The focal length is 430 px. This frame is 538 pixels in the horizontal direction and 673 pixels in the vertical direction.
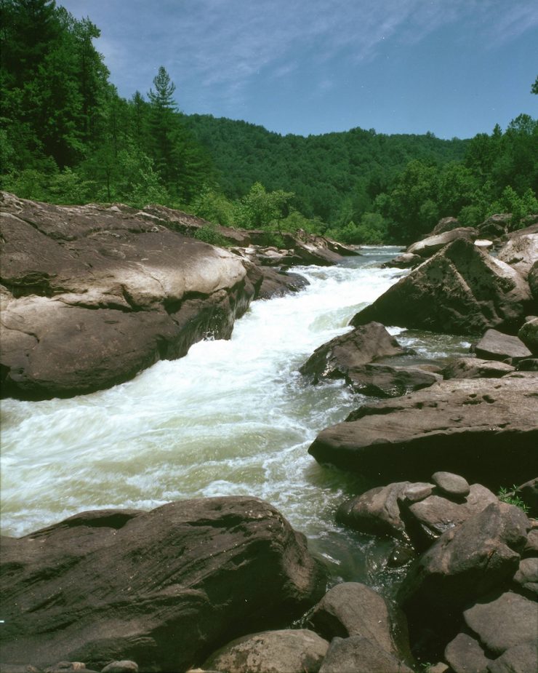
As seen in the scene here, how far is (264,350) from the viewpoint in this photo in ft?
34.1

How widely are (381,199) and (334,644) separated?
8280cm

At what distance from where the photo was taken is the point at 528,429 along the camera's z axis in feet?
13.4

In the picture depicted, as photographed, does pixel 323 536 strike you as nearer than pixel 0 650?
No

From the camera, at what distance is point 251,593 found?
2.88 meters

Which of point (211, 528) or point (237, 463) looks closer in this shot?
point (211, 528)

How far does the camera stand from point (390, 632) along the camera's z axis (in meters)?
2.75

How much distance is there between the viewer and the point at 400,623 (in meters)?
2.86

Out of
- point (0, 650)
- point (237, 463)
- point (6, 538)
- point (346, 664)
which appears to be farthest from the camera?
point (237, 463)

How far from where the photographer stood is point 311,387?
769 cm

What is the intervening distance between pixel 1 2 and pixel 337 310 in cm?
3123

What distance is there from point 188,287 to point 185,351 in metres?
1.52

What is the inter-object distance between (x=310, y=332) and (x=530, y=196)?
34323 millimetres

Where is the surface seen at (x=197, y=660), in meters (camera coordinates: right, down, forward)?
(-0.43, 1.97, 2.61)

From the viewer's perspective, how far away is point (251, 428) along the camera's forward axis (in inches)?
242

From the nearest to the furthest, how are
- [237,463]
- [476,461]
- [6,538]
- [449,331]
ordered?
[6,538], [476,461], [237,463], [449,331]

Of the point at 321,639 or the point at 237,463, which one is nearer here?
the point at 321,639

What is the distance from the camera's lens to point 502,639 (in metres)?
2.38

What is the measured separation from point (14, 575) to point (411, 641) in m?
2.78

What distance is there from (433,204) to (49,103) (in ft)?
156

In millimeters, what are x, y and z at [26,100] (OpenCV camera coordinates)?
(-13592, -13246, 24047)

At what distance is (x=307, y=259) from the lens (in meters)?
24.8

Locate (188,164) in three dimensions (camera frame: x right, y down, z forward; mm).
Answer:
(-5437, -11612, 29031)
